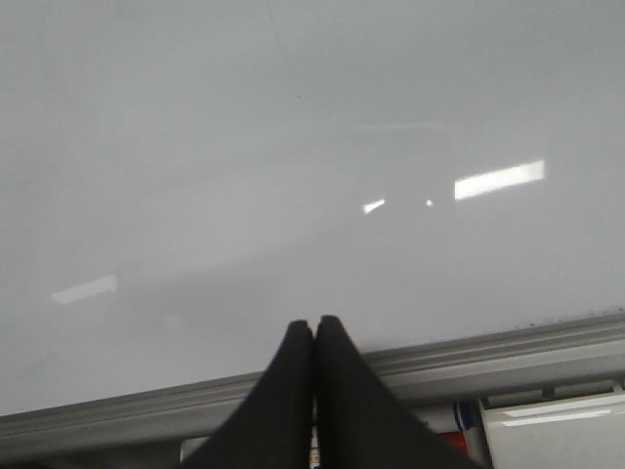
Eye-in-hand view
Give me the depth of pixel x=366, y=265. Reply in plain English.
Somewhere near 18.2 cm.
How far from the camera would you say pixel x=335, y=413 is? Reply in plain English.
7.5 cm, roughly.
Estimate the distance between the camera and the bottom rail seen at x=488, y=352. Reply in plain English.
16.0 cm.
Find the depth of pixel x=302, y=389. Reply in plain English.
Roughly 8.2 cm from the viewpoint.
Can you tell if pixel x=94, y=175 is more than 9.6 cm away from the camera?
Yes.
Please tell me whether pixel x=74, y=130 or pixel x=399, y=384 is farther from the camera. Reply in plain English.
Probably pixel x=74, y=130.
What distance separates pixel x=334, y=270 from the camera? Reply in plain English.
The camera is 18.4 cm from pixel x=334, y=270.
